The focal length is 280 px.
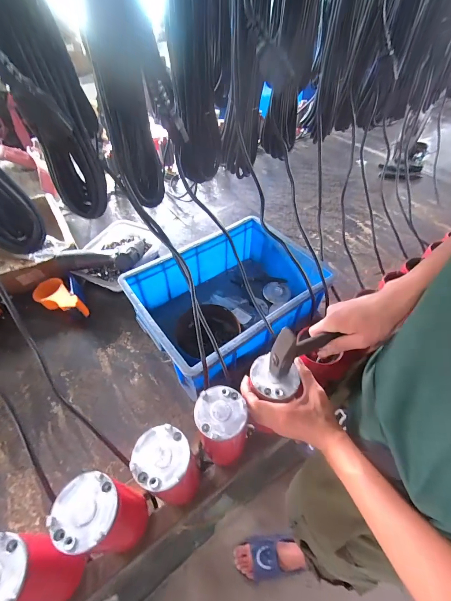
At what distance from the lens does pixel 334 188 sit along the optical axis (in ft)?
3.853

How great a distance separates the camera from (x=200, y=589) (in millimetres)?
953

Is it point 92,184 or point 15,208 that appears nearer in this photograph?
point 15,208

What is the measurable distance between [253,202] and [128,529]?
104.4 centimetres

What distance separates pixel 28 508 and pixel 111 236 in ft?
2.258

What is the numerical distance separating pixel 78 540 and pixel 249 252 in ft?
2.282

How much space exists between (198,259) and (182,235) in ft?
0.936

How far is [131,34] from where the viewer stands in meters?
0.307

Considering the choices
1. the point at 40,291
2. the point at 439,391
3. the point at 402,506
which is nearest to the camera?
the point at 439,391

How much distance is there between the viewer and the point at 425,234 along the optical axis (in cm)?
101.7

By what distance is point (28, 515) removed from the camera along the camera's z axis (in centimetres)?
46.2

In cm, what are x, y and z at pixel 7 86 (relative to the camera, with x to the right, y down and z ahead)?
(-16.7, -16.4, 21.0)

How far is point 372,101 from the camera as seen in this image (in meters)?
0.651

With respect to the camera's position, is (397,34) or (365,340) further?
(397,34)

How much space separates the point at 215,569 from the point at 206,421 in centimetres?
99.6

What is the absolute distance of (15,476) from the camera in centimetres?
49.6

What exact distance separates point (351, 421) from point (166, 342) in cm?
34.1

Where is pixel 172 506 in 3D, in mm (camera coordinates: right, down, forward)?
(-89, 348, 464)

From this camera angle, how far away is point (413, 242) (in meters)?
0.932

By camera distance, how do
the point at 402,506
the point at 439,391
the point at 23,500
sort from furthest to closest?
the point at 23,500 > the point at 402,506 > the point at 439,391

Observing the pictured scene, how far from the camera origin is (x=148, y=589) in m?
1.001

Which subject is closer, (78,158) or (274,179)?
(78,158)

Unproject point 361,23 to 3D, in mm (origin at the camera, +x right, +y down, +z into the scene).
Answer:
(241, -491, 487)
